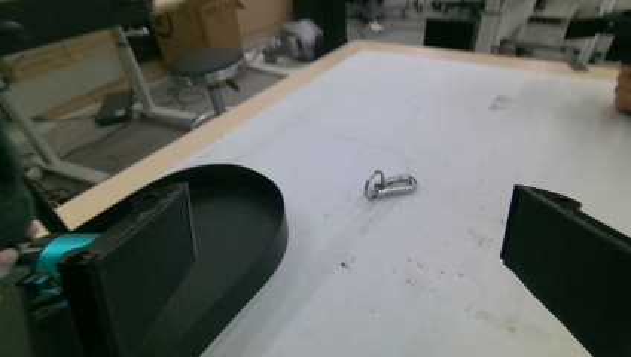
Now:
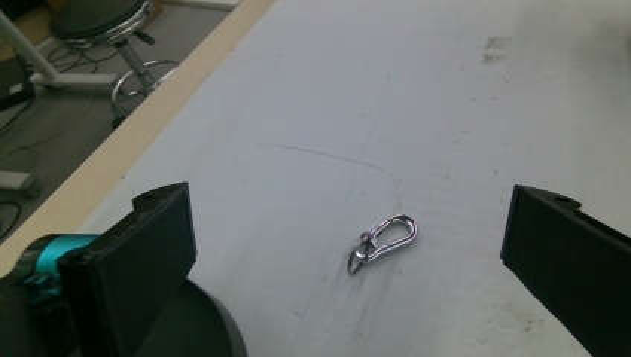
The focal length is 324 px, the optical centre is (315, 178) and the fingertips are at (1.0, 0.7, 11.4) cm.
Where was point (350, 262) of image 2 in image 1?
[367, 194]
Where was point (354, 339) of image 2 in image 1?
[360, 232]
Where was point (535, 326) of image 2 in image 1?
[485, 243]
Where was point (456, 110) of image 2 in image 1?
[461, 131]
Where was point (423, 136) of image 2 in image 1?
[434, 141]
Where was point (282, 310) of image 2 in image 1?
[315, 212]
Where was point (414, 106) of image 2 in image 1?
[432, 125]
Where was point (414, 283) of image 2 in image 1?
[408, 211]
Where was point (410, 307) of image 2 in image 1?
[402, 222]
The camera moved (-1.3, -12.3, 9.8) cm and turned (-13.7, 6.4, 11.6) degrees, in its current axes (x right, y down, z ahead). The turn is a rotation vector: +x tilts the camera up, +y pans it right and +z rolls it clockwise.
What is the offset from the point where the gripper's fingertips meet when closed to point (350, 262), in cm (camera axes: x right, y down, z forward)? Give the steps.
Match in image 1: (367, 194)
Lens distortion: small
Without the rotation = (367, 194) rotated by (13.7, -6.4, -11.6) degrees = (325, 109)
Disparity in y = 109 − 262 = -153 px
Pixels from centre = 109 − 178 = -69 px
Depth = (focal length × move down − pixels from centre × move ahead) ÷ disparity = (324 × (-12.3) − (-69) × 9.8) ÷ (-153) = (-3985.2 − (-676.2)) ÷ (-153) = -3309 ÷ (-153) = 21.6 cm
Right of the camera = (x − centre x) × depth ÷ focal length = (350 − 315) × 21.6 ÷ 324 = 2.3 cm
Down from the camera = (y − centre y) × depth ÷ focal length = (262 − 178) × 21.6 ÷ 324 = 5.6 cm
From the fingertips = (right, down, depth) − fingertips = (2.3, 5.6, 21.6) − (1.0, 0.7, 11.4) = (1.3, 4.9, 10.2) cm
Would the fingertips close on that exact spot? no
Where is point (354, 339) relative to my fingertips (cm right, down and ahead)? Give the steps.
Match in image 1: (360, 232)
Lens distortion: small
Without the rotation = (360, 232) rotated by (13.7, -6.4, -11.6) degrees = (325, 148)
Disparity in y = 148 − 339 = -191 px
Pixels from centre = 148 − 178 = -30 px
Depth = (focal length × move down − pixels from centre × move ahead) ÷ disparity = (324 × (-12.3) − (-30) × 9.8) ÷ (-191) = (-3985.2 − (-294)) ÷ (-191) = -3691.2 ÷ (-191) = 19.3 cm
Right of the camera = (x − centre x) × depth ÷ focal length = (354 − 315) × 19.3 ÷ 324 = 2.3 cm
Down from the camera = (y − centre y) × depth ÷ focal length = (339 − 178) × 19.3 ÷ 324 = 9.6 cm
From the fingertips = (right, down, depth) − fingertips = (2.3, 9.6, 19.3) − (1.0, 0.7, 11.4) = (1.3, 8.9, 7.9) cm
Would the fingertips close on that exact spot? no
